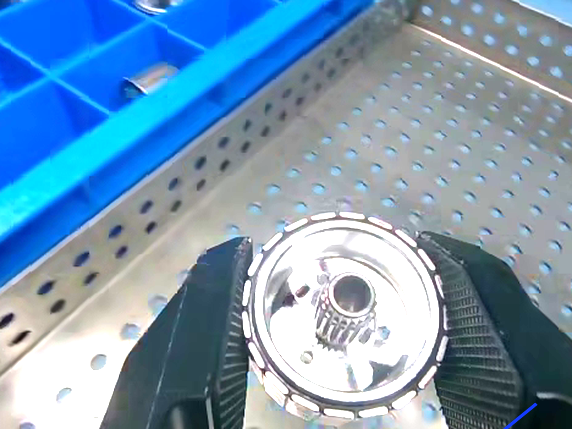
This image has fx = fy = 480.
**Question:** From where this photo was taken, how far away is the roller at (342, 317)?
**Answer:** Approx. 8.2 cm

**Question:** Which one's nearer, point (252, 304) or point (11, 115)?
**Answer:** Point (252, 304)

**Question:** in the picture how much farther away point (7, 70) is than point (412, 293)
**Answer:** Approx. 14.5 cm

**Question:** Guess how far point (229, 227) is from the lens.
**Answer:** Approx. 23.5 cm

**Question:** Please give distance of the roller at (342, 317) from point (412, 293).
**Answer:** Approx. 1.5 cm

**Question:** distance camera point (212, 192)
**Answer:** Approx. 24.0 cm

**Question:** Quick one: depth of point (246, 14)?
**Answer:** Approx. 28.3 cm

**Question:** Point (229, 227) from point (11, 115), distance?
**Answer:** Approx. 10.8 cm

